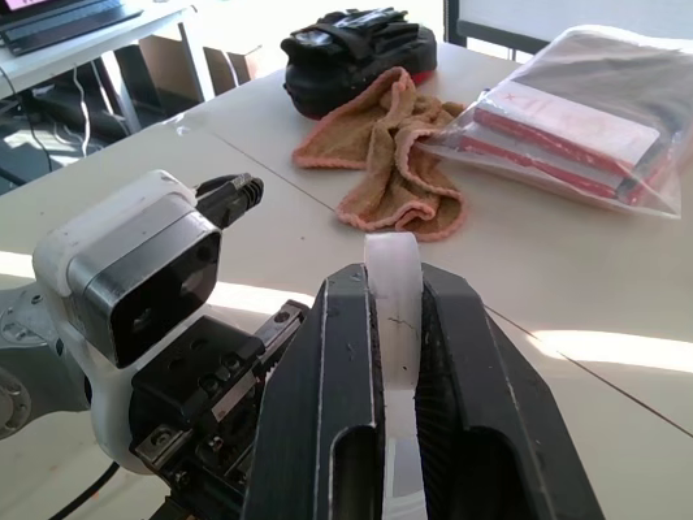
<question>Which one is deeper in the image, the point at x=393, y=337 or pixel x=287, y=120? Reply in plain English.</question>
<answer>Pixel x=287, y=120 lies farther out.</answer>
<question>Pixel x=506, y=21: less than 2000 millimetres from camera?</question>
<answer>Yes</answer>
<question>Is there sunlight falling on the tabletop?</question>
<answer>Yes, bright patches of sunlight fall across the table.</answer>
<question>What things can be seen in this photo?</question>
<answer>A black gripper, a camera on a robot arm, a brown cloth, a black bag-like item, a clear plastic bag with red and white contents, and part of a laptop are in view.</answer>
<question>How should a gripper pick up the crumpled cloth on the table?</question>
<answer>Pinch a raised fold and lift.</answer>
